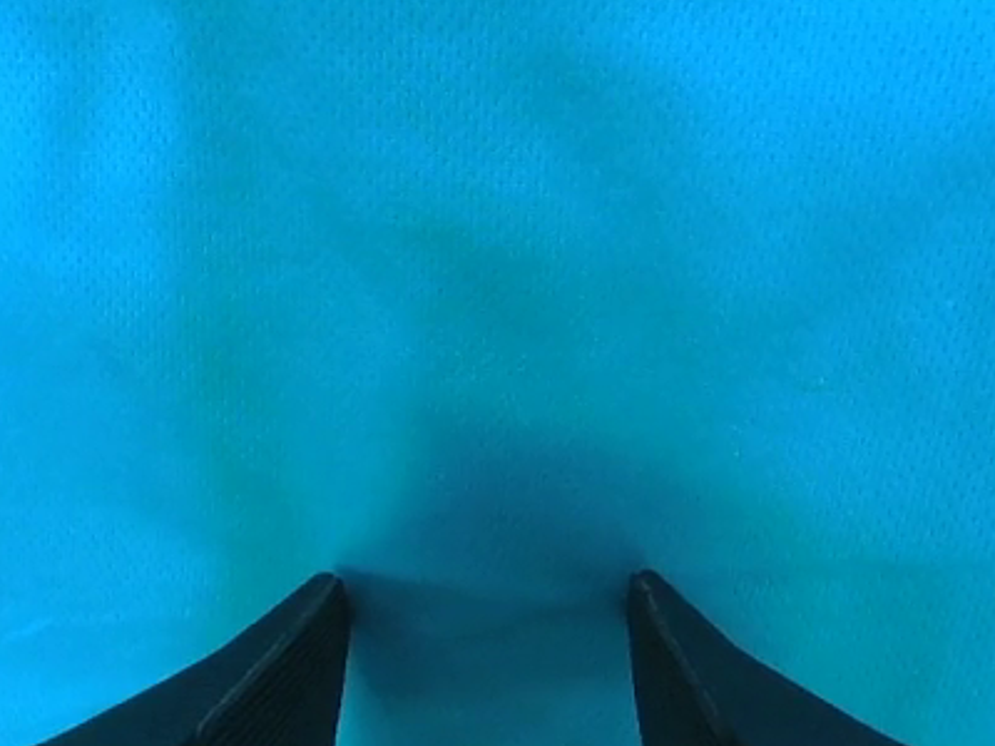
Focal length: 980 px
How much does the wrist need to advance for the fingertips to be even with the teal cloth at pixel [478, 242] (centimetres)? Around 2.8 cm
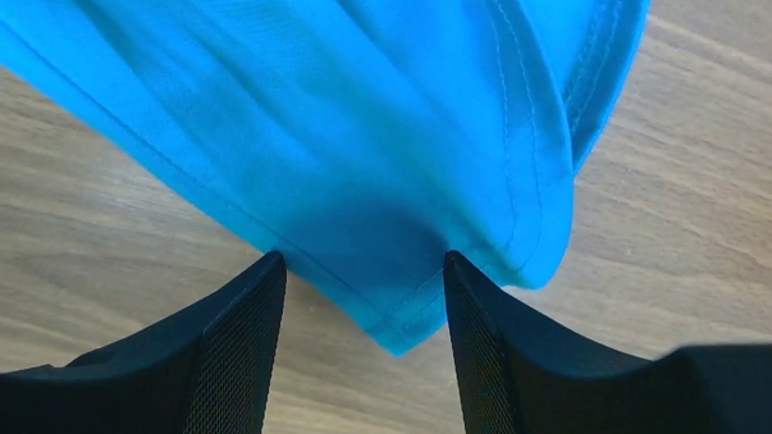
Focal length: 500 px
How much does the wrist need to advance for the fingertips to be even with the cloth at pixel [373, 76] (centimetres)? Around 2.7 cm
